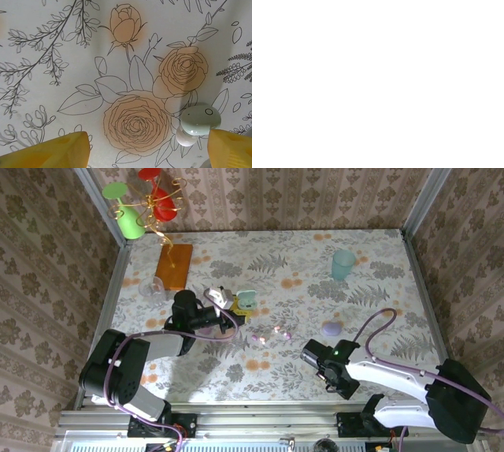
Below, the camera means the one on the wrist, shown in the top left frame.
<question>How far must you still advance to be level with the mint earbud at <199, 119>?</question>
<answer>The mint earbud at <199, 119> is 6 mm ahead.</answer>
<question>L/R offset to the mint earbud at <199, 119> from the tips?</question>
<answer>26 mm to the right, roughly.</answer>
